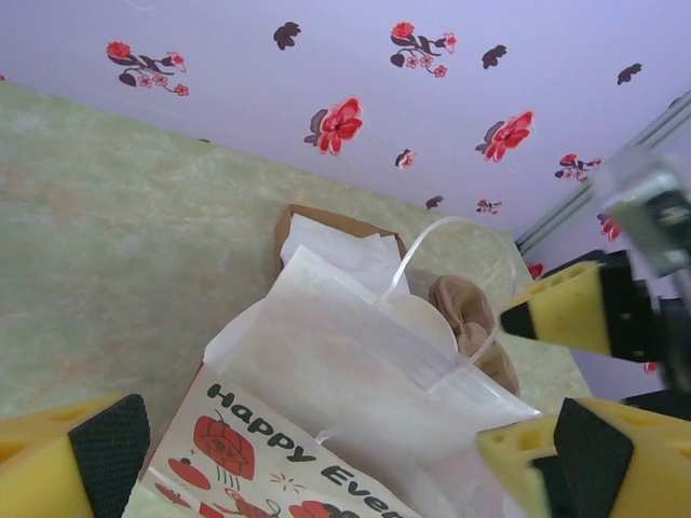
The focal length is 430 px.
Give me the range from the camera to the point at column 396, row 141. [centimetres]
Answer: about 78.8cm
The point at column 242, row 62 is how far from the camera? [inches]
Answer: about 24.8in
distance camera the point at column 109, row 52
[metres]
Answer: about 0.589m
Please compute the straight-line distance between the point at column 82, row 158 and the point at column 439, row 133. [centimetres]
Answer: about 58.4cm
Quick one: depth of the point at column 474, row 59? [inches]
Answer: about 26.9in
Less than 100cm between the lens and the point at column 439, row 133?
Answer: yes
